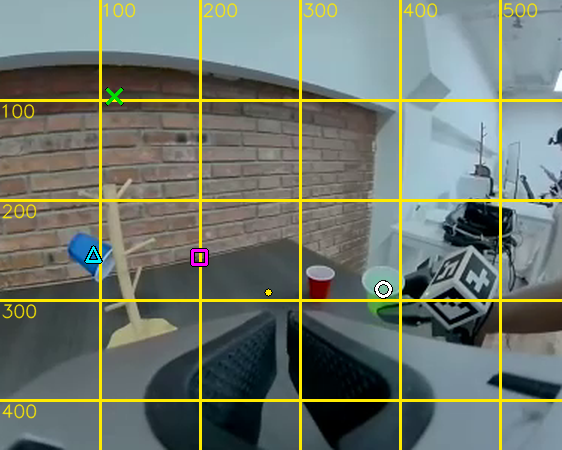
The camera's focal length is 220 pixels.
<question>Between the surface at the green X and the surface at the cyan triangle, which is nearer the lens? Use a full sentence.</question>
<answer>In the depth comparison of the surface at the cyan triangle and the surface at the green X, the closer one is the surface at the cyan triangle.</answer>
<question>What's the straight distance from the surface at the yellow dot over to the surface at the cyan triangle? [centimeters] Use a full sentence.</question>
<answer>The direct distance between the surface at the yellow dot and the surface at the cyan triangle works out to 46.1 centimeters.</answer>
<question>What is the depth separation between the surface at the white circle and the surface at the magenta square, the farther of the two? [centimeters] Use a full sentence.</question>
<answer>The surface at the magenta square is farther from the camera than the surface at the white circle by 45.4 centimeters.</answer>
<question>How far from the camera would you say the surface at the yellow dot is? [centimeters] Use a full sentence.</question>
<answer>The surface at the yellow dot sits 66.4 centimeters from the camera.</answer>
